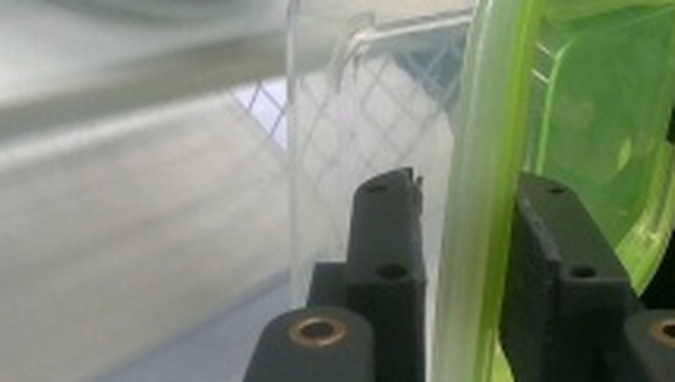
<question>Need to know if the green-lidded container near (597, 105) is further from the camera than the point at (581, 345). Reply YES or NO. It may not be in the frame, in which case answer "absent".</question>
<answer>YES</answer>
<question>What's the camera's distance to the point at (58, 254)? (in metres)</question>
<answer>0.372 m</answer>
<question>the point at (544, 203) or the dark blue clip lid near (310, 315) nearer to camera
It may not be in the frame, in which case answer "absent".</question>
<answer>absent</answer>
